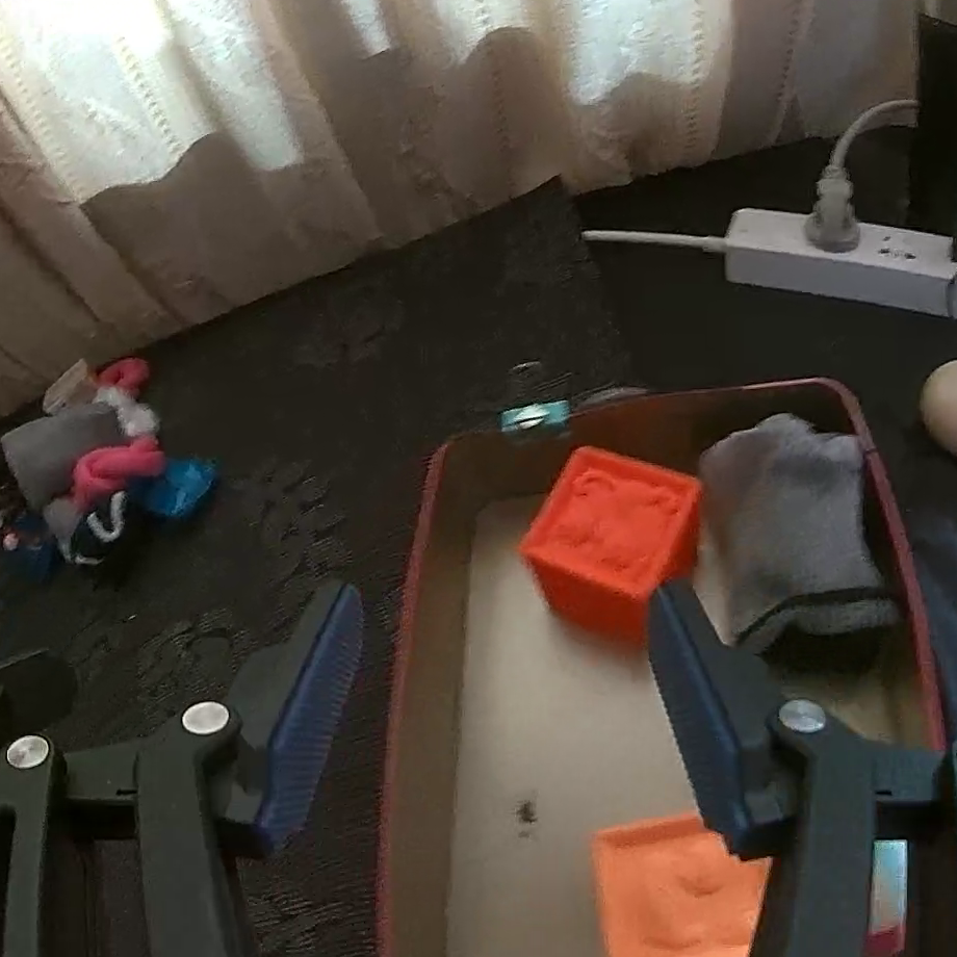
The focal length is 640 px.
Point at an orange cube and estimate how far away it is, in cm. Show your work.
Location: (608, 539)
Opposite edges: (542, 502), (678, 577)
Span in pixels = √((678 - 542)² + (577 - 502)²) = 155 px
Physical span ≈ 5.8 cm
Depth = focal length × physical span / span in pixels = 640 × 5.8 / 155 = 23.9 cm
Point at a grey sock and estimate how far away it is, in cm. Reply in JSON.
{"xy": [796, 531], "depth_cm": 20.3}
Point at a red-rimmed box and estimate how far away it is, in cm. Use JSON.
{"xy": [410, 612], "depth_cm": 22.3}
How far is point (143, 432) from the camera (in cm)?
41.0
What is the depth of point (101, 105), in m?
0.354
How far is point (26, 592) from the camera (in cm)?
38.0
